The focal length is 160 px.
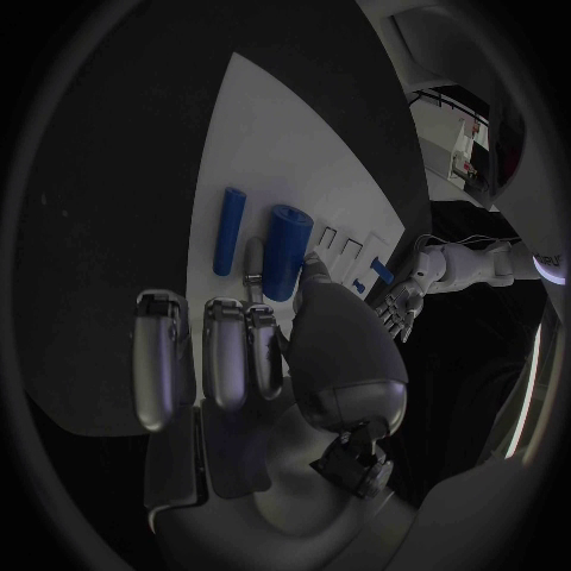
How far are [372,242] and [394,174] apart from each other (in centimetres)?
8.2

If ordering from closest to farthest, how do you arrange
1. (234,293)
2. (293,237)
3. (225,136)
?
(225,136) < (293,237) < (234,293)

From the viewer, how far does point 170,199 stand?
0.250 feet

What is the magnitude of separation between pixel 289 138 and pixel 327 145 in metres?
0.034

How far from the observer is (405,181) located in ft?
0.586

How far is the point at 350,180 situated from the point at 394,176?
95 mm

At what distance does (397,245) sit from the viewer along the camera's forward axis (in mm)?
280

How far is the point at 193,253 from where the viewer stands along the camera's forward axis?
99 millimetres

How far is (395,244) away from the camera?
265 mm

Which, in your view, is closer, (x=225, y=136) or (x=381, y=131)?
(x=225, y=136)

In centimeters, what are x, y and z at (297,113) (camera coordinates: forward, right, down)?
(8.1, 1.1, -8.9)

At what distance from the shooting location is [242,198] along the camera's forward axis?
87 millimetres

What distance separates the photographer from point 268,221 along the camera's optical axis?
0.379 feet

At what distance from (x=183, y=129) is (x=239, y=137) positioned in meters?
0.032

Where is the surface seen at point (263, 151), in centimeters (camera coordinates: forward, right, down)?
(8.6, -1.1, -6.7)

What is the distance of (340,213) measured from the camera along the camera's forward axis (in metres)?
0.146

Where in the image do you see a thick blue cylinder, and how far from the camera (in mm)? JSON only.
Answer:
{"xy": [286, 249], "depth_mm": 105}

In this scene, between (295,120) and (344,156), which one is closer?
(295,120)
